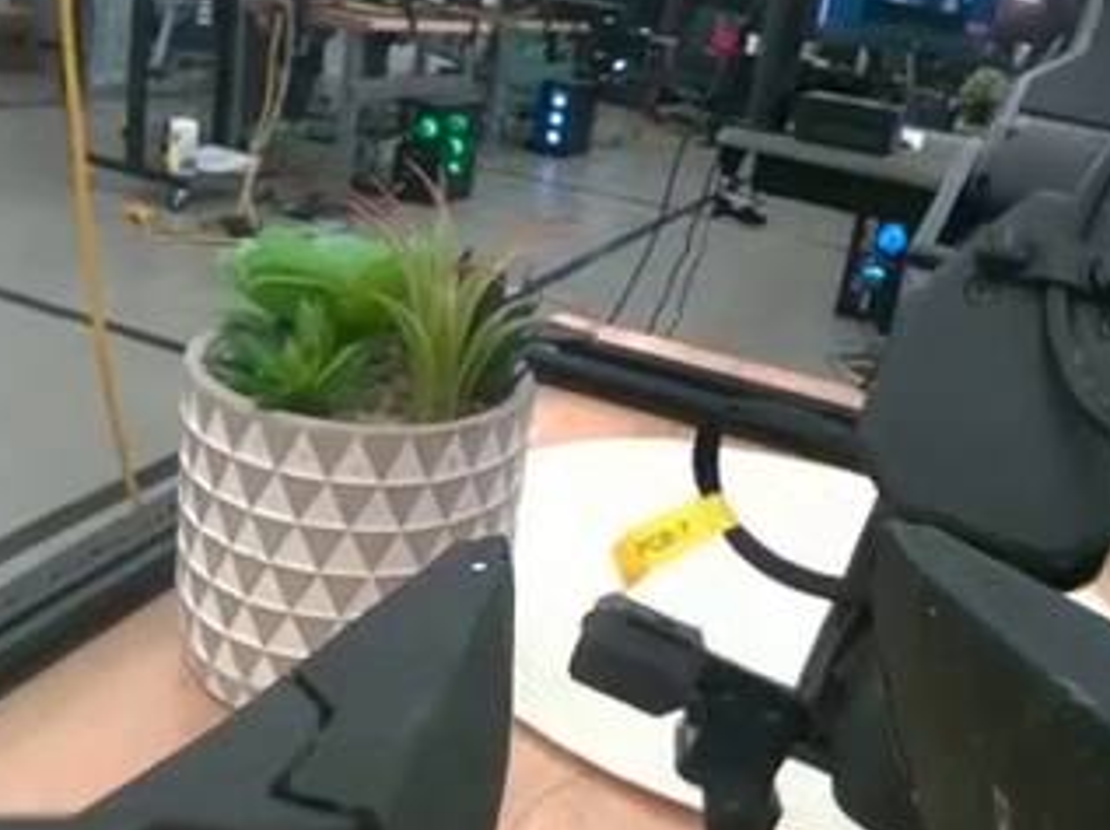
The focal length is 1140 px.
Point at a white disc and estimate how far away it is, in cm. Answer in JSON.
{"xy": [597, 485], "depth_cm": 66.3}
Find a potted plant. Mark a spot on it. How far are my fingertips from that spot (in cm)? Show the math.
Where the fingertips would meet: pixel (685, 563), depth ≈ 11.0 cm
Potted plant: pixel (355, 407), depth ≈ 40.8 cm
Forward = object depth - fingertip depth = 40.8 - 11.0 = 29.8 cm
Right of the fingertips ≈ -9.1 cm
Down from the fingertips ≈ -0.4 cm
Total distance = √(forward² + right² + down²) = √(29.8² + (-9.1)² + (-0.4)²) = 31.2 cm
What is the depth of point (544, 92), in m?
5.192
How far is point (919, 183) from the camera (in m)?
1.264
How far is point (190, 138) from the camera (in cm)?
466.3
